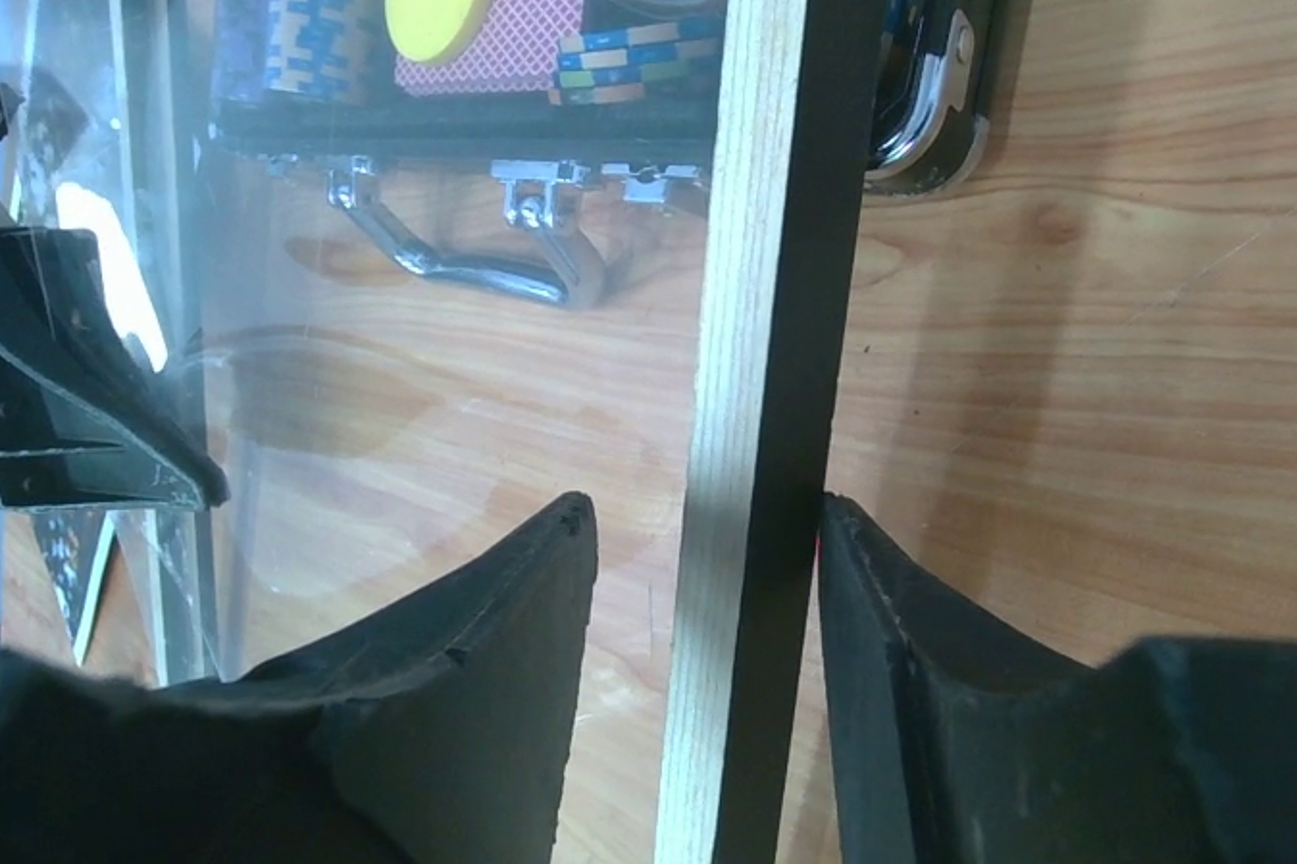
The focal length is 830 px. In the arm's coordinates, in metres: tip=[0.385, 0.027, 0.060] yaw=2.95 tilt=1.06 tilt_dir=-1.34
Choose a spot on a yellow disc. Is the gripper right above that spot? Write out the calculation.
Yellow disc: at (439, 27)
Spot straight below the gripper: (827, 502)
Gap right in the picture ~ -0.106 m
Gap up in the picture ~ 0.132 m
Picture right, in the arm's axes = (cos(yaw), sin(yaw)) = (cos(2.95), sin(2.95)) = (-0.982, 0.190)
Picture up, in the arm's axes = (-sin(yaw), cos(yaw)) = (-0.190, -0.982)
Move = gap right * picture right + gap up * picture up = -0.106 * (-0.982, 0.190) + 0.132 * (-0.190, -0.982) = (0.079, -0.150) m
Target = tip + move = (0.385, 0.027) + (0.079, -0.150) = (0.464, -0.123) m
Distance to move = sqrt(0.079**2 + (-0.150)**2) = 0.170 m
Lined up (within 0.02 m)? 0.170 >= 0.02, so no
